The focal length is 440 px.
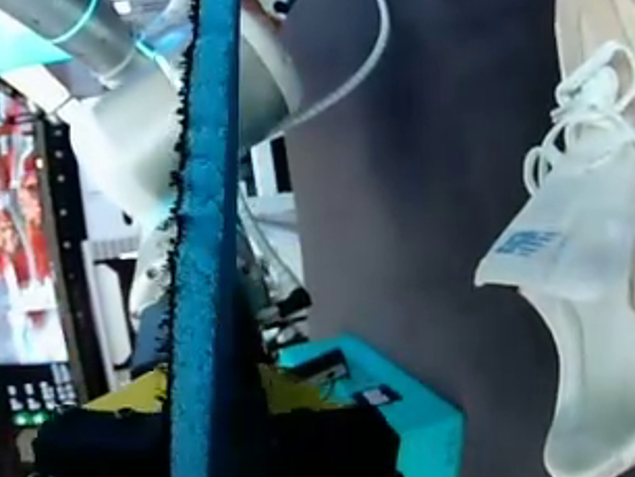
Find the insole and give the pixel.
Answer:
(198, 210)

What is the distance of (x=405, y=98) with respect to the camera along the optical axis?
1.661ft

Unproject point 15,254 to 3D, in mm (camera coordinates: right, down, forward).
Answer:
(-4340, 316, 5309)

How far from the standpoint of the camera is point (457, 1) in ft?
1.200

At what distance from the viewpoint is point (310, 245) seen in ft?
3.236

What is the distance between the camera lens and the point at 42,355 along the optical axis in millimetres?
5553

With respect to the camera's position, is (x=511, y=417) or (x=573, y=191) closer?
(x=573, y=191)

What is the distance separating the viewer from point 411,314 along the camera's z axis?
58.3cm

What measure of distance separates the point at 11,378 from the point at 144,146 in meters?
7.066

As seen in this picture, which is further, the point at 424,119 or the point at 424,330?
the point at 424,330

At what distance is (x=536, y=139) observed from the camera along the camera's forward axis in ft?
1.066

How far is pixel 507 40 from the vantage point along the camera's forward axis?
1.066ft

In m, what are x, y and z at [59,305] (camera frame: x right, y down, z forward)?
(-3.771, 1.091, 5.676)

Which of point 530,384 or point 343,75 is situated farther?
point 343,75

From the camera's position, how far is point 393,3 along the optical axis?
0.471m

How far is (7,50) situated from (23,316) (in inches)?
220.50

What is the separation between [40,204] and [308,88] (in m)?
6.137

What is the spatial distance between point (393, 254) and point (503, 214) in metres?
0.244
